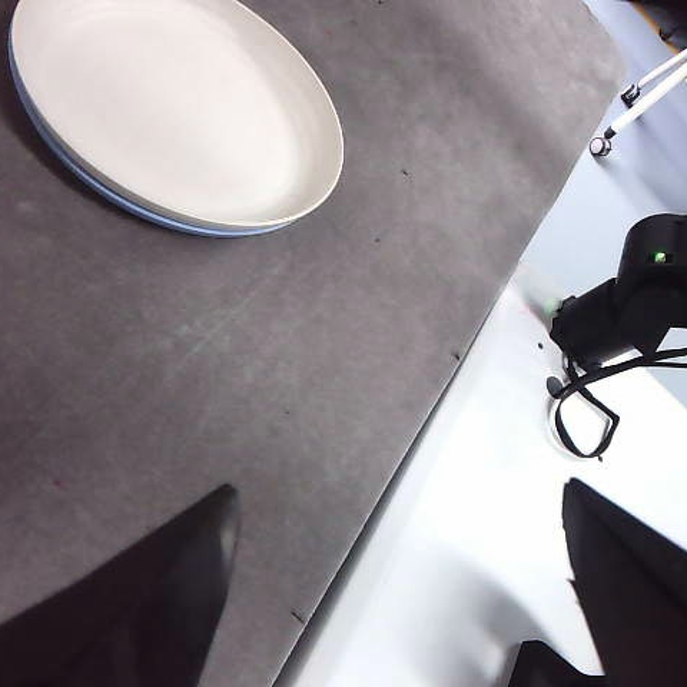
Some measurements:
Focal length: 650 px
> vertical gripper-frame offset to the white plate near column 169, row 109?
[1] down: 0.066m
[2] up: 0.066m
[2] up: 0.066m
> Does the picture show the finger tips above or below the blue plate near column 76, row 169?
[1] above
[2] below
[2] below
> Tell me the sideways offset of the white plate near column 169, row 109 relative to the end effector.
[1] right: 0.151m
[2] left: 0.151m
[2] left: 0.151m
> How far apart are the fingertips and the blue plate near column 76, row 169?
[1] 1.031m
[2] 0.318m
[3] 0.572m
[2] 0.318m
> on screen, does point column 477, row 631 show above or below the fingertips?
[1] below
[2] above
[1] below
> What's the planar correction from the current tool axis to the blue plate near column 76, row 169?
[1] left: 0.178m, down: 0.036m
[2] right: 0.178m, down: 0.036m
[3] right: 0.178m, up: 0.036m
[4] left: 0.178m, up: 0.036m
[4] left: 0.178m, up: 0.036m
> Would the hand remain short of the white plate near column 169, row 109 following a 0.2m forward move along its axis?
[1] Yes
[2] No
[1] Yes
